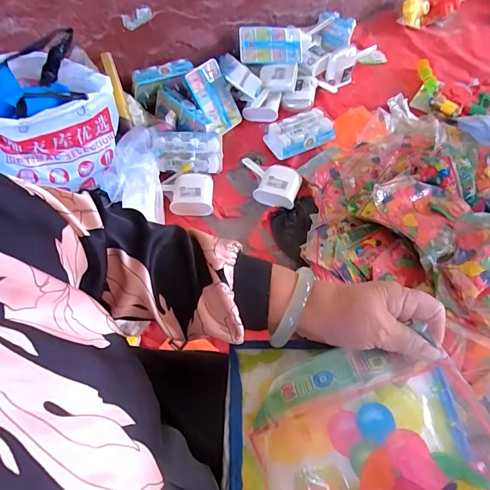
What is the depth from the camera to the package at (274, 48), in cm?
111.8
